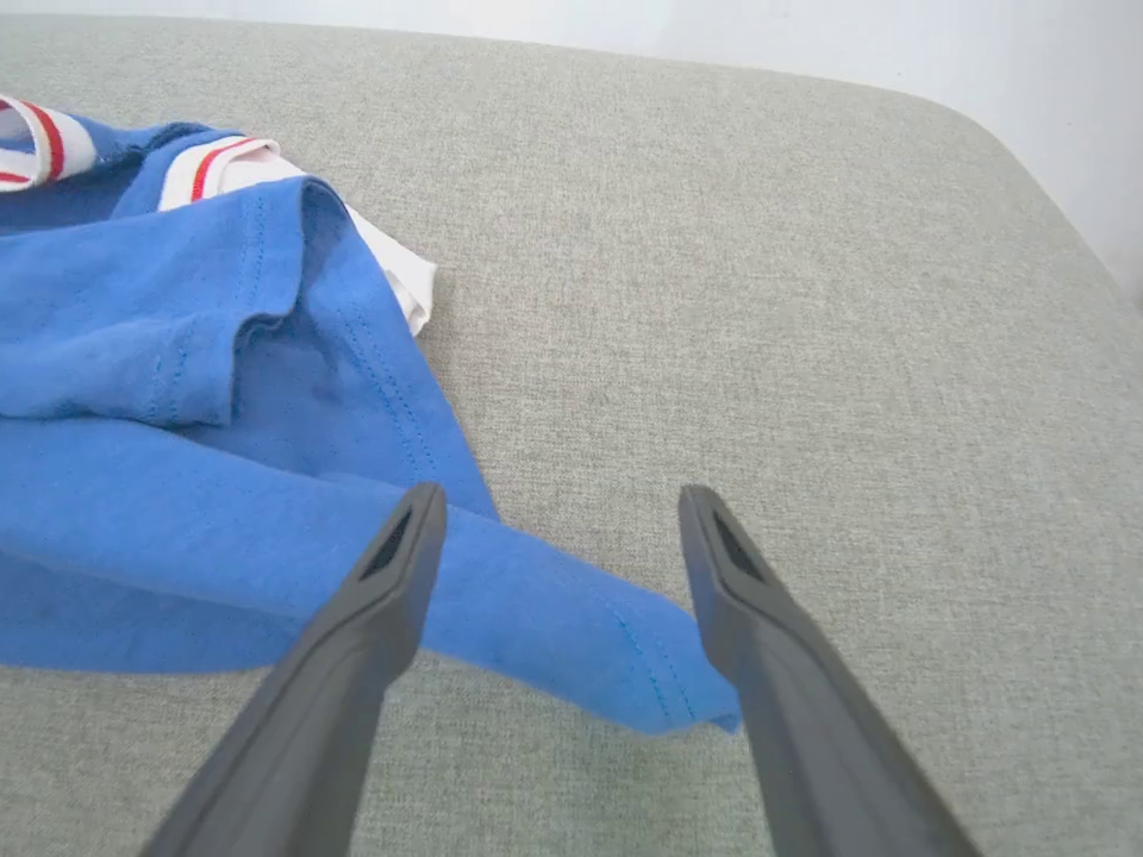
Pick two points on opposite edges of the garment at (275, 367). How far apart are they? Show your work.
Actual size ≈ 14.4 cm
Endpoints: (243, 666), (296, 175)
Apparent size = √((296 − 243)² + (666 − 175)²) = 494 px
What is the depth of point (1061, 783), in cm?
15.3
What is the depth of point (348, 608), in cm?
7.8
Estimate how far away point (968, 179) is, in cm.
32.9
